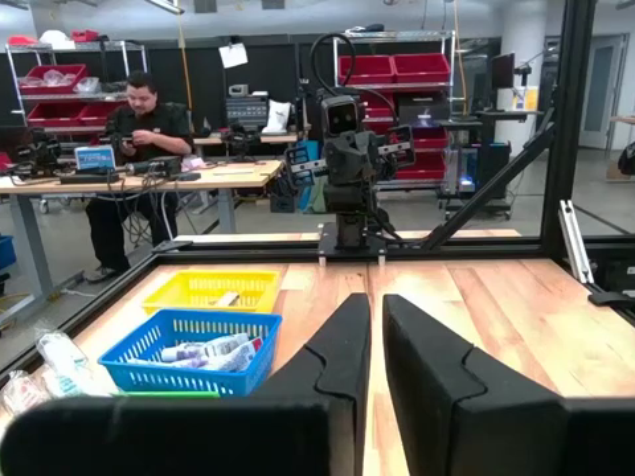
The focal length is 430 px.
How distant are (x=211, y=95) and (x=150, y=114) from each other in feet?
7.17

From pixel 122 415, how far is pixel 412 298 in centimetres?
62.4

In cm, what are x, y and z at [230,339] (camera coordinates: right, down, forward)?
(-9.6, 11.3, 48.3)

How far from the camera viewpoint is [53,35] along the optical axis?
4620 millimetres

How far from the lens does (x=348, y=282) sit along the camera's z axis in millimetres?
700

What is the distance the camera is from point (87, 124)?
458.9cm

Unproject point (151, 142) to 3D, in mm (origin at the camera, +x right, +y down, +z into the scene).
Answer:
(-908, -527, 2397)

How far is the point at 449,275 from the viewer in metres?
0.71

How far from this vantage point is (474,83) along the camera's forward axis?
435.7 cm

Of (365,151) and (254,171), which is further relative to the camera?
(254,171)

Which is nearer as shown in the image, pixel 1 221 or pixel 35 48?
pixel 1 221

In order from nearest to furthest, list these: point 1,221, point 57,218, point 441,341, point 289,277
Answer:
point 441,341
point 289,277
point 1,221
point 57,218

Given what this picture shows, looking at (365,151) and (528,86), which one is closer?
(365,151)

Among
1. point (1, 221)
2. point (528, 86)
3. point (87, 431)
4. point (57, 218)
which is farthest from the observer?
point (57, 218)

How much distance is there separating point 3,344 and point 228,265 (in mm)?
2103

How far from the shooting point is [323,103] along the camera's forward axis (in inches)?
23.80

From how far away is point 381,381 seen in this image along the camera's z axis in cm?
45.0

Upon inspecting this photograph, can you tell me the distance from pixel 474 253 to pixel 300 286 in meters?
0.33

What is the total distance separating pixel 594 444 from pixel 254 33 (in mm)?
4993

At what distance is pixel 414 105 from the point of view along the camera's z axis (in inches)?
161.19

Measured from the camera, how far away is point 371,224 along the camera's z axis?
33.08 inches

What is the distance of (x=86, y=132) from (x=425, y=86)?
133.60 inches

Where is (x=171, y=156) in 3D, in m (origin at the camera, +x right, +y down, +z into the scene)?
(-0.781, -0.437, 2.338)
